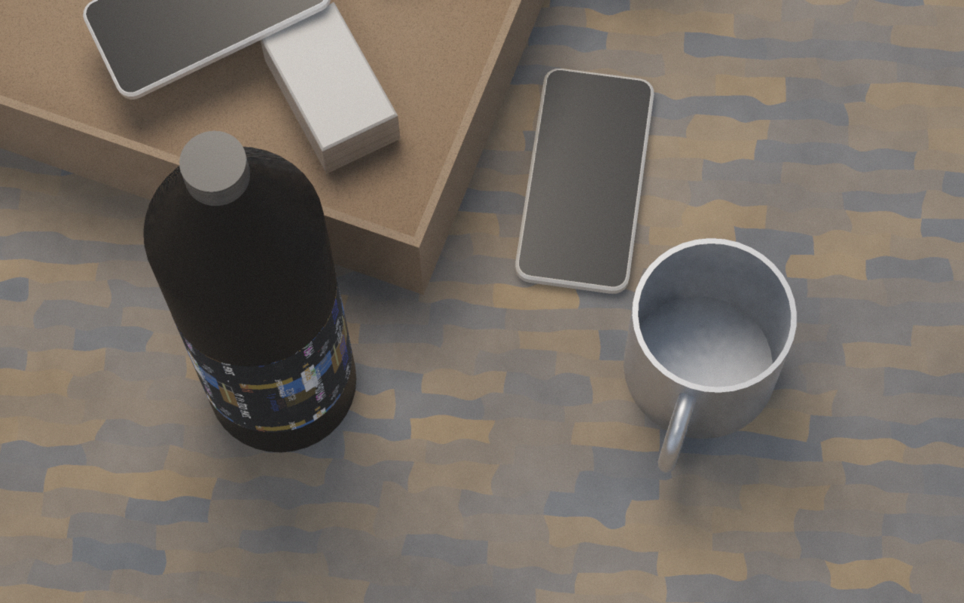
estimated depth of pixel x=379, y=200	1.2m
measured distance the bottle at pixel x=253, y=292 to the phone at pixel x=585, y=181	0.3m
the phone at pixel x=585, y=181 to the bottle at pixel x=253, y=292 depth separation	0.3m
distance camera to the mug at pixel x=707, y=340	1.2m
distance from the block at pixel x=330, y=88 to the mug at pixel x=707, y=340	0.3m
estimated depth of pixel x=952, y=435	1.2m
